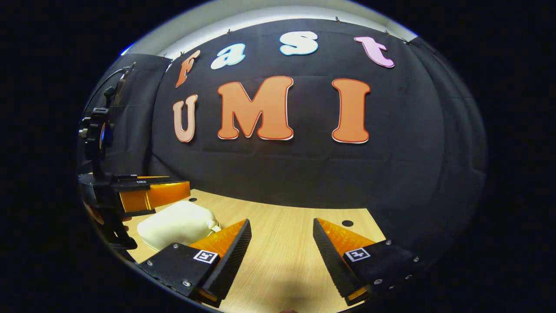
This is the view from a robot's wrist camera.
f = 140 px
Which is at less depth: pixel column 398, row 151 or pixel column 193, row 152? pixel column 398, row 151
Depth of pixel column 356, row 168 from the viewer in inches? Digits only. 21.1
Which is at less depth: pixel column 339, row 209 or pixel column 256, row 91? pixel column 256, row 91
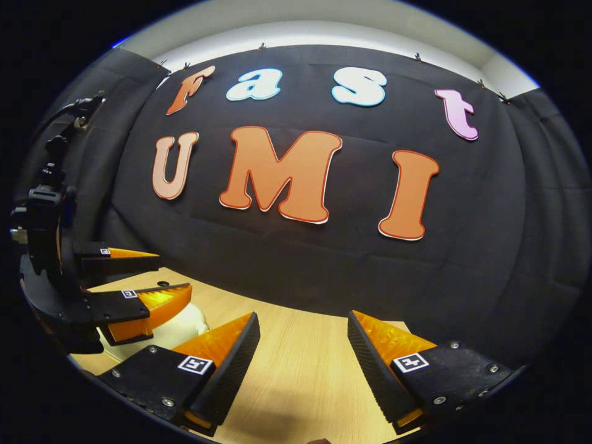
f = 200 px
Which is at less depth: pixel column 325, row 158 or pixel column 209, row 263? pixel column 325, row 158
Depth of pixel column 383, row 97 from the viewer in inches? Digits only. 19.3
